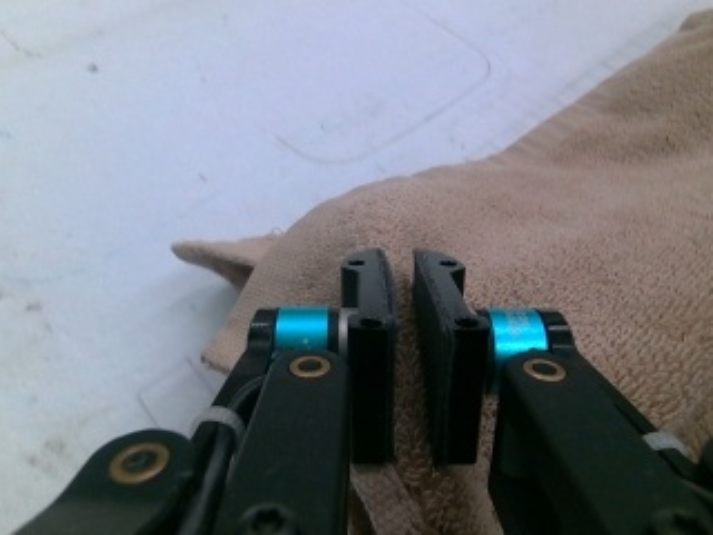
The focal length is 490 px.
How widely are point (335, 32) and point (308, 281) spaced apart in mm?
213

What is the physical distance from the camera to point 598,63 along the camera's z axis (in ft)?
0.982

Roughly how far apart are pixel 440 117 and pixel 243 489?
0.774ft

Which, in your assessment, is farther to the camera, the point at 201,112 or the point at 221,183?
the point at 201,112

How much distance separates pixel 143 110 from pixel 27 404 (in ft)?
0.483

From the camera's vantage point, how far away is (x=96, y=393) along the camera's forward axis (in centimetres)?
15.9

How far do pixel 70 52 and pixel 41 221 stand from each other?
0.390 feet

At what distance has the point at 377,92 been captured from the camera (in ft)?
0.857

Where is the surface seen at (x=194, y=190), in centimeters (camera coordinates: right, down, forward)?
(-7.1, -3.4, 21.1)

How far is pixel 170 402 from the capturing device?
160mm

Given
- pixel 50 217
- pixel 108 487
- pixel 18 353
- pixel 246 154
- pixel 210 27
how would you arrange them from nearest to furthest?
pixel 108 487 → pixel 18 353 → pixel 50 217 → pixel 246 154 → pixel 210 27

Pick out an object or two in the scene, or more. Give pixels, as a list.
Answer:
- towel (662, 224)

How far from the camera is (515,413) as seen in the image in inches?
2.68

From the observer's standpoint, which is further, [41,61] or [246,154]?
[41,61]

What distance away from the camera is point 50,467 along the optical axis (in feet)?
0.476

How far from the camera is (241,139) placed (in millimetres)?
231

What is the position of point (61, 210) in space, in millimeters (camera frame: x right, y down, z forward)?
(-122, -24, 198)

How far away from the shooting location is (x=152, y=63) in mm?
258
